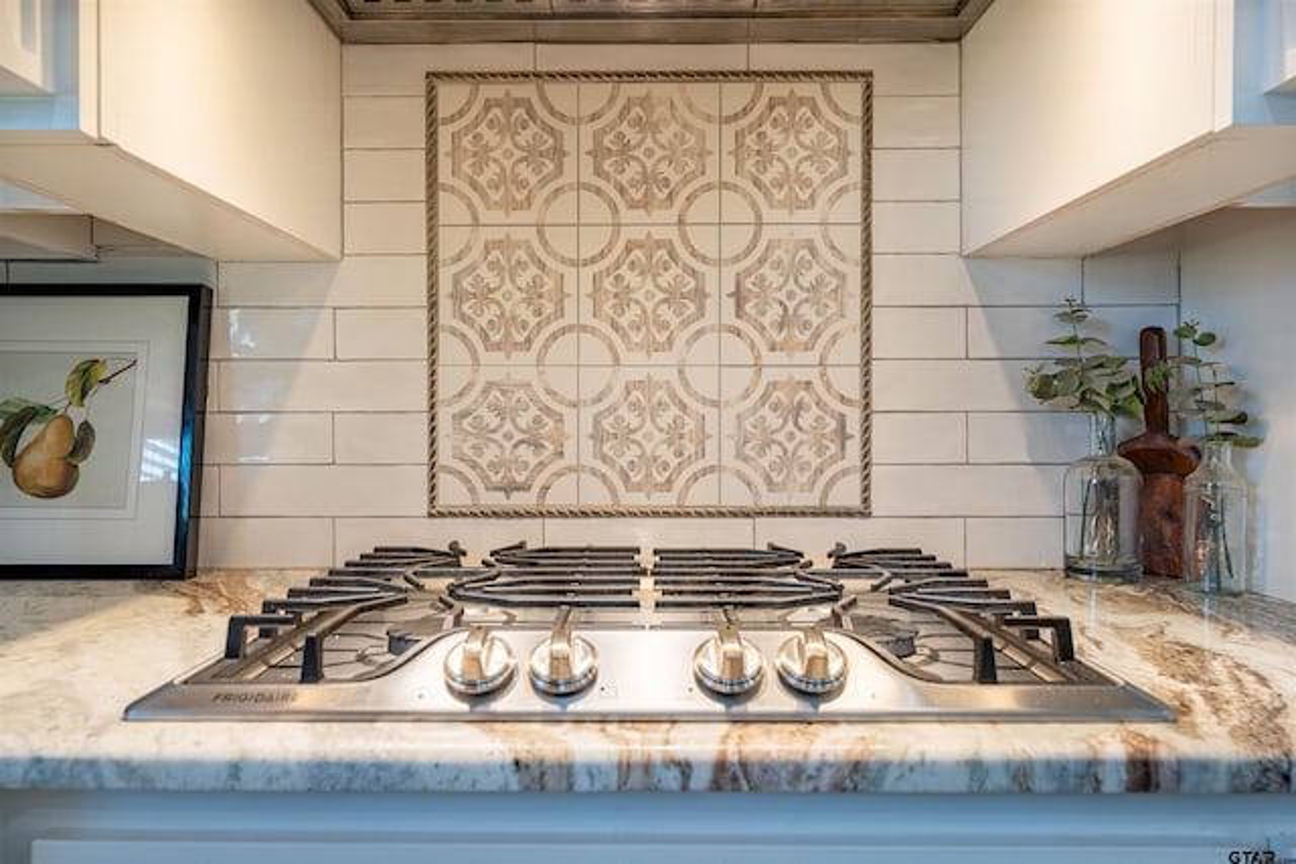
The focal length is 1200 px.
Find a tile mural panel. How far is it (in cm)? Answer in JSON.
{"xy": [646, 292], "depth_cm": 158.3}
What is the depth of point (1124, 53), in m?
1.169
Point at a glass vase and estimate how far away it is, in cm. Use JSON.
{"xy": [1102, 510], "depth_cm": 151.6}
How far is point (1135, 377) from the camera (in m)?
1.515
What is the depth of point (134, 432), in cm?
153.6
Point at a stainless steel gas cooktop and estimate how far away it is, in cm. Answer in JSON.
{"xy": [644, 642], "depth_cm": 108.1}
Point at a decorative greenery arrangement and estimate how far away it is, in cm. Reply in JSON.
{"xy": [1203, 389], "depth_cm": 146.4}
